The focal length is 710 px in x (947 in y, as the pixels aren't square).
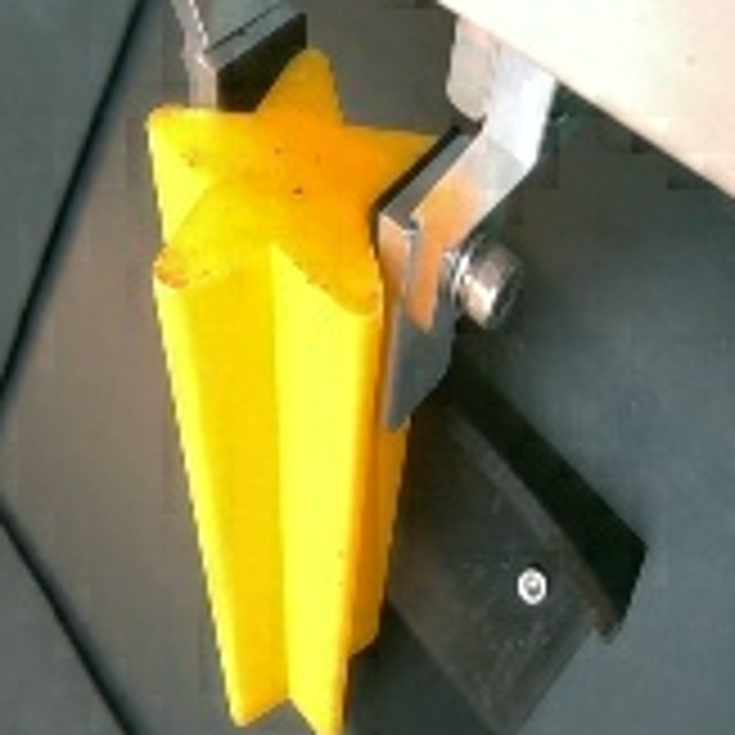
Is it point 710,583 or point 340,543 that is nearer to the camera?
point 340,543

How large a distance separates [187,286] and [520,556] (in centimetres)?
18.5

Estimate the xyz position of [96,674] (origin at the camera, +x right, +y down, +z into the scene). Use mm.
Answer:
(-149, 127, 366)

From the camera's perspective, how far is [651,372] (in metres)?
0.25

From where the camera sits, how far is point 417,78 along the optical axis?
284 mm

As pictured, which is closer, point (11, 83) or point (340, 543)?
point (340, 543)

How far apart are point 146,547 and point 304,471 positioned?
0.774 ft

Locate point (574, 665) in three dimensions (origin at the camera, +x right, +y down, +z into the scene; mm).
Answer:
(76, 83, 262)

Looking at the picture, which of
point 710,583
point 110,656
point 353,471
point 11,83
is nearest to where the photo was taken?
point 353,471

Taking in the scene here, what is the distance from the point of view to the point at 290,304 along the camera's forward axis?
4.72 inches

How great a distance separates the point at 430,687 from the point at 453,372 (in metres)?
0.10

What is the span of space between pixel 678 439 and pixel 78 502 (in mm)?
291

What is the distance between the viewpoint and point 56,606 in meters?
0.38

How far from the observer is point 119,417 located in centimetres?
35.4

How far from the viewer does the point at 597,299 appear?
0.26 m

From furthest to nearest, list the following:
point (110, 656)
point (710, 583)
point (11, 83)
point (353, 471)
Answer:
point (110, 656) → point (11, 83) → point (710, 583) → point (353, 471)

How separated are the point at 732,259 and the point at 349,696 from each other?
0.568ft

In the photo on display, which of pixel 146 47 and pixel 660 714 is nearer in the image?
pixel 660 714

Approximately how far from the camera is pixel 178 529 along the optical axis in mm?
339

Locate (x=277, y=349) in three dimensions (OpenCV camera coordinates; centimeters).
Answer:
(-1.7, -0.2, 12.8)

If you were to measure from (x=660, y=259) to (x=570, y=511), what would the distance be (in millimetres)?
75

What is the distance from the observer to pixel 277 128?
13.6cm

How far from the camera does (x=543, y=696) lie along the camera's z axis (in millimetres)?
264
